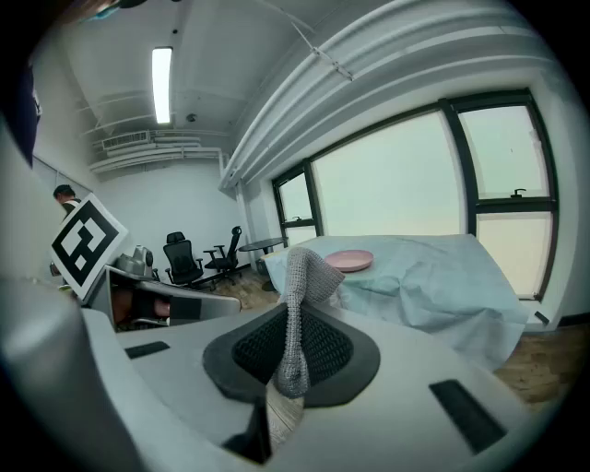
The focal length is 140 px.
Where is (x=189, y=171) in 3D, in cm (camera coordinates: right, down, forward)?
(-218.0, -128.5, 235.4)

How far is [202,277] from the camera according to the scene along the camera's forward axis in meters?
2.431

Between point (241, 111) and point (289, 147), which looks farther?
point (241, 111)

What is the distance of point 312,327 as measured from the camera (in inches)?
3.38

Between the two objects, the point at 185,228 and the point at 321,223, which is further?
the point at 185,228

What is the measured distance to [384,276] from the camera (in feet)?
1.493

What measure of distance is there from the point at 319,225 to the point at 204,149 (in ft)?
8.634

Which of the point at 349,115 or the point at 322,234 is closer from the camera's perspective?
the point at 349,115

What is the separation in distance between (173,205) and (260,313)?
10.455 ft

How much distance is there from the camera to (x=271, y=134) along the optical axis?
1.381 meters

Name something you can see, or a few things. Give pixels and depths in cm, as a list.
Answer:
- cloth (300, 277): 10.8 cm

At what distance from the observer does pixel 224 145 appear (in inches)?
101.04

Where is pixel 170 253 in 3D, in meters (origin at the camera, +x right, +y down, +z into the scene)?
(-2.118, 0.345, 1.899)

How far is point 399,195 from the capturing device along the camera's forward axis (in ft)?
3.610

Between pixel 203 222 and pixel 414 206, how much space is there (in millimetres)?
3324

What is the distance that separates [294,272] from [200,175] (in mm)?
3367

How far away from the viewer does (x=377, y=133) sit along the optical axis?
1.087m

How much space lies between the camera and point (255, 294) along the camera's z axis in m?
1.918
